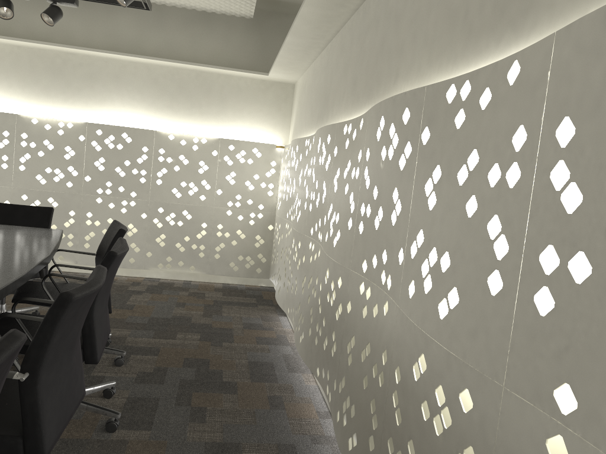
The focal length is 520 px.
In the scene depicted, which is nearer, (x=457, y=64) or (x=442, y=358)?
(x=442, y=358)

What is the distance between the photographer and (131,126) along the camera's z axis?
4.93 metres

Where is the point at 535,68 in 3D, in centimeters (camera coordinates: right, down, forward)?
(44, -30, 99)

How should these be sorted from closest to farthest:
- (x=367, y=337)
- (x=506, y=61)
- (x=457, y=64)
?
(x=506, y=61) → (x=457, y=64) → (x=367, y=337)

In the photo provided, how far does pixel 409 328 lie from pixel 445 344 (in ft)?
0.78

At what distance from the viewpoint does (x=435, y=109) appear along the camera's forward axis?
1.44 meters

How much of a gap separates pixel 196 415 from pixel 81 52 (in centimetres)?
369

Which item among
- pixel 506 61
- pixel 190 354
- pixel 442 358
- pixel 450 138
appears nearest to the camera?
pixel 506 61

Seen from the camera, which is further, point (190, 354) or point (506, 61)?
point (190, 354)

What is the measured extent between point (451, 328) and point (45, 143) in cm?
465

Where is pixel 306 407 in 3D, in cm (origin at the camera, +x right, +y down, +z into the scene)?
(2, 88, 257)

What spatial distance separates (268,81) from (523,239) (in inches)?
174

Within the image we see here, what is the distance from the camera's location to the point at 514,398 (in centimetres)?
95

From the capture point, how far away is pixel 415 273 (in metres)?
1.43

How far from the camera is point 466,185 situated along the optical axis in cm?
122

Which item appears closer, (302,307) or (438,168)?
(438,168)

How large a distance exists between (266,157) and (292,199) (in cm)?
101

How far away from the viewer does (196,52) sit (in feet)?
16.2

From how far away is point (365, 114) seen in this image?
2185 millimetres

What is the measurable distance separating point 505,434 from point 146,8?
10.6ft

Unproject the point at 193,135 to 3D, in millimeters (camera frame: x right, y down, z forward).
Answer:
(-1026, -860, 4907)

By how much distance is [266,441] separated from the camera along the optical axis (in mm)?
2199

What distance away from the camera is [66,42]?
15.6 ft
